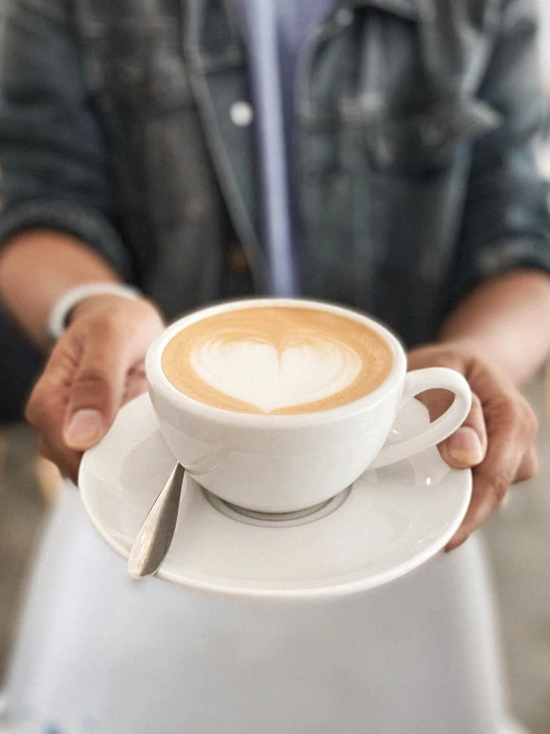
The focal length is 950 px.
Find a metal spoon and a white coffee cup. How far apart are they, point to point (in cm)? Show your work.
Metal spoon: pixel (157, 528), depth ~ 35.4 cm
White coffee cup: pixel (295, 439), depth ~ 34.9 cm
Offset in the image plane ~ 6.2 cm
Depth offset = 35.4 - 34.9 = 0.5 cm
Total distance = sqrt(offset in the image plane**2 + depth offset**2) = sqrt(6.2**2 + 0.5**2) = 6.2 cm
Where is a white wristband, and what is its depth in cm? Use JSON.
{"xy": [77, 298], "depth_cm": 56.0}
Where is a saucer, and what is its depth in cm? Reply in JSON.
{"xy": [287, 546], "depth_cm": 36.5}
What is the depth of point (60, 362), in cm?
46.4
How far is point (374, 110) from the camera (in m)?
0.670
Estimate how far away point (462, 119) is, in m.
0.645
